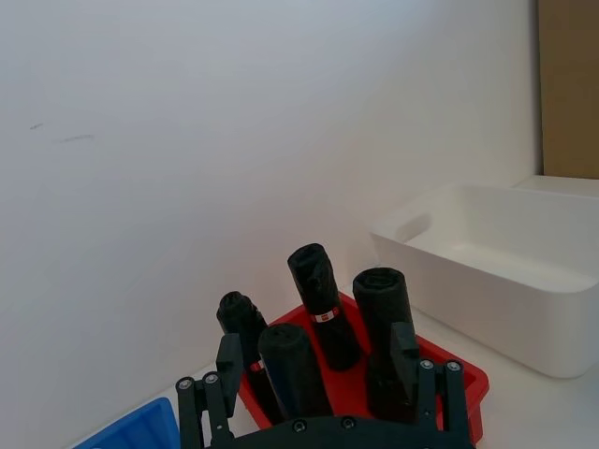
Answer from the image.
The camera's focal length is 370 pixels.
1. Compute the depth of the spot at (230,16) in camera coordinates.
0.474 m
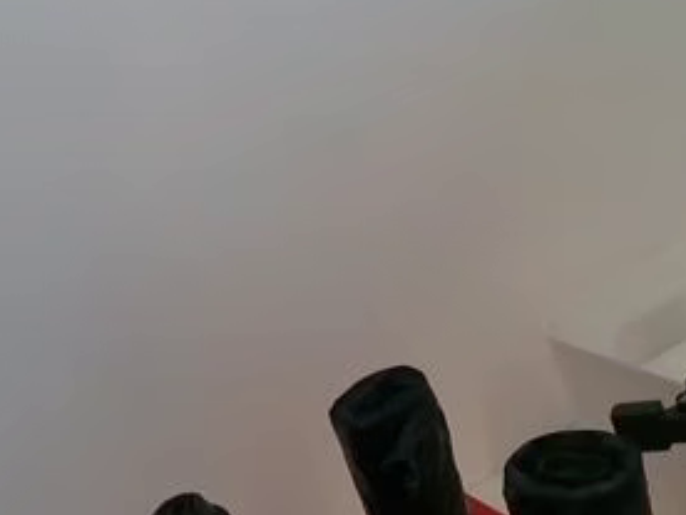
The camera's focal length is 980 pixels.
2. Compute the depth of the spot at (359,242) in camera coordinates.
0.564 m
